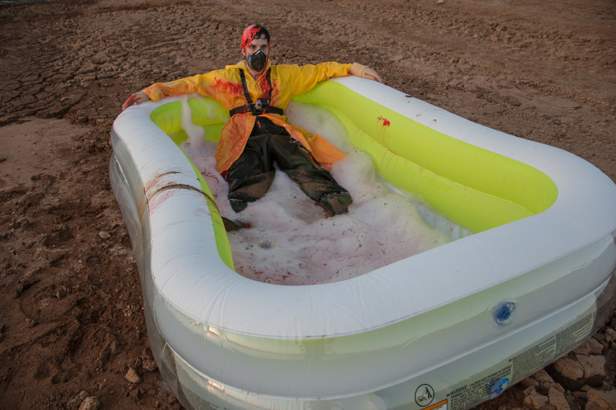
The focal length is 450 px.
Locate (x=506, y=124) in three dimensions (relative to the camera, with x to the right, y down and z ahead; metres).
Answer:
(1.46, -0.59, 3.32)

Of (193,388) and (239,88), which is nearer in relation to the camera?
(193,388)

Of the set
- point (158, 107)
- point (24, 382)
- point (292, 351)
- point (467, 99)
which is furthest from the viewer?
point (467, 99)

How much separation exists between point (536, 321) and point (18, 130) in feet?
11.5

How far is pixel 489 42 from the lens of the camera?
15.7 ft

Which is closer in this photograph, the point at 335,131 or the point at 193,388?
the point at 193,388

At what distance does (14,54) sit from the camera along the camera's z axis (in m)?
4.73

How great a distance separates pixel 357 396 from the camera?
3.81ft

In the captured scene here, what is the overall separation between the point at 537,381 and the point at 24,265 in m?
2.16

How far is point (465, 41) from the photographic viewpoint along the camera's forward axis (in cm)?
486

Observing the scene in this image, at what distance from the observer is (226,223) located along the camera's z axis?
81.9 inches

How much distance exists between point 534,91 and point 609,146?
0.97 meters

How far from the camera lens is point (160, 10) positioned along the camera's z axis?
627 cm

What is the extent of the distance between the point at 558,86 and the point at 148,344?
12.5ft

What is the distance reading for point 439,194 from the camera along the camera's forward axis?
2.19 m

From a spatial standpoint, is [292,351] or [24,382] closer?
[292,351]

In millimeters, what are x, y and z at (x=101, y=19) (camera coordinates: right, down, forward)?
(-2736, -2460, 5969)

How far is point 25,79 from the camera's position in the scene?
4145 millimetres

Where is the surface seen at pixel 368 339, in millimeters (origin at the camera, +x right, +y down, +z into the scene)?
(151, 336, 1126)

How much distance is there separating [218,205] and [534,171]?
1.47 meters

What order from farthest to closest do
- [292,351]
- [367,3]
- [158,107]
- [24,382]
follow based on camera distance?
[367,3] → [158,107] → [24,382] → [292,351]

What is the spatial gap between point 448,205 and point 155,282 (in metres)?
1.41

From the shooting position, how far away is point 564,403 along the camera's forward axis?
4.69 feet
